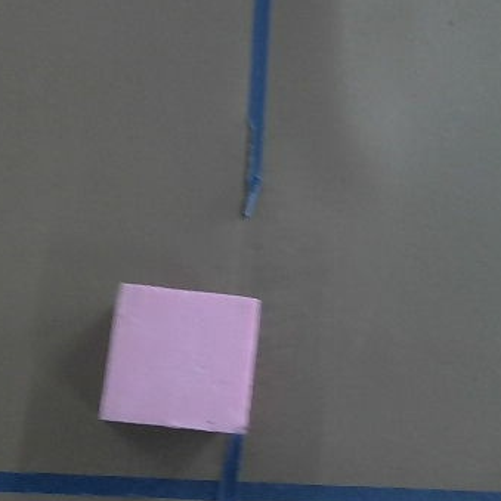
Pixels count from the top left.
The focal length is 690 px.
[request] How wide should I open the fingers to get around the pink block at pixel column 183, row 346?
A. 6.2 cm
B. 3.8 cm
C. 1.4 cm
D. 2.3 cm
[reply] A. 6.2 cm
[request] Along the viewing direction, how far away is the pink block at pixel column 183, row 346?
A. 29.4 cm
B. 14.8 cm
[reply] A. 29.4 cm
